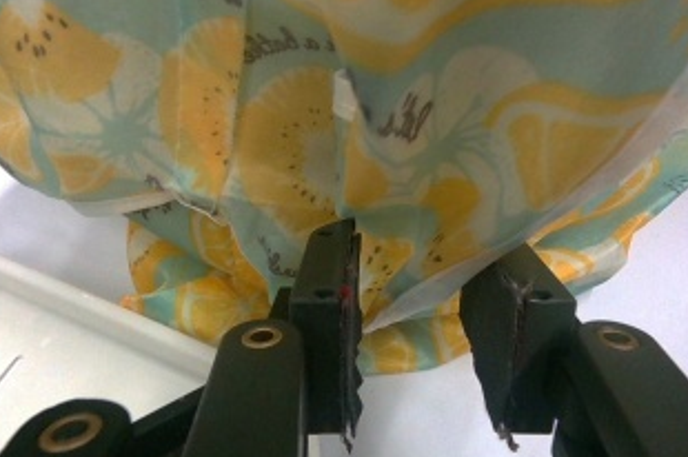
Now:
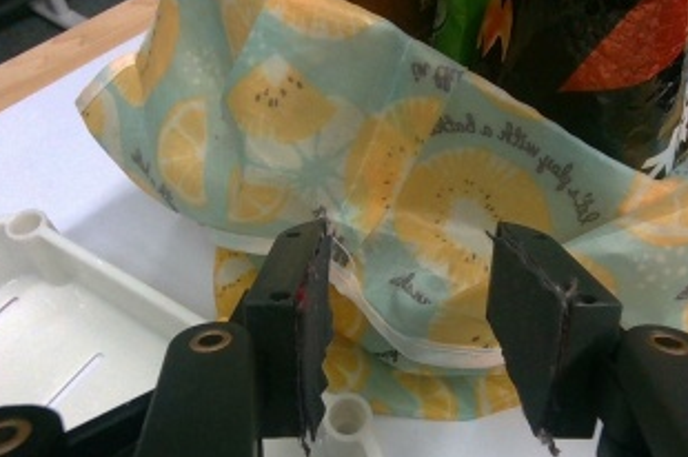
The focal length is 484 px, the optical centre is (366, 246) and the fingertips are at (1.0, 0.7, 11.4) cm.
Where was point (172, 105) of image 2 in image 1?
out of view
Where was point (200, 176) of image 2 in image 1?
[27, 145]
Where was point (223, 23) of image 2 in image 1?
out of view
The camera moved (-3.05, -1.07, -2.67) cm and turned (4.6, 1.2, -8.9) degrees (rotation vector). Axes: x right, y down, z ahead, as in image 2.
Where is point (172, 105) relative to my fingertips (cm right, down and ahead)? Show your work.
Match in image 1: out of view, so can't triangulate
Estimated depth ~ 15.5 cm
Right of the camera = (x - centre x) * depth / focal length = (172 - 366) * 15.5 / 484 = -6.2 cm
Down from the camera = (y - centre y) * depth / focal length = (105 - 246) * 15.5 / 484 = -4.5 cm
Offset = (right, down, depth) - fingertips = (-6.2, -4.5, 15.5) - (1.0, 0.7, 11.4) = (-7.2, -5.2, 4.1) cm
Would the fingertips close on that exact spot? no
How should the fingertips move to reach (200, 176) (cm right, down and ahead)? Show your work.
Match in image 1: (27, 145)
Lens distortion: small
Corrected for the turn = (27, 145) rotated by (-4.6, -1.2, 8.9) degrees = (35, 132)
Shift in x = 35 - 200 = -165 px
Pixels from centre = 35 - 366 = -331 px
Depth = (focal length * move right - pixels from centre * move ahead) / shift = (484 * (-3.05) - (-331) * (-2.67)) / (-165) = (-1476.2 - 883.77) / (-165) = -2359.97 / (-165) = 14.3 cm
Right of the camera = (x - centre x) * depth / focal length = (200 - 366) * 14.3 / 484 = -4.9 cm
Down from the camera = (y - centre y) * depth / focal length = (176 - 246) * 14.3 / 484 = -2.1 cm
Offset = (right, down, depth) - fingertips = (-4.9, -2.1, 14.3) - (1.0, 0.7, 11.4) = (-5.9, -2.8, 2.9) cm
Would the fingertips close on that exact spot? no
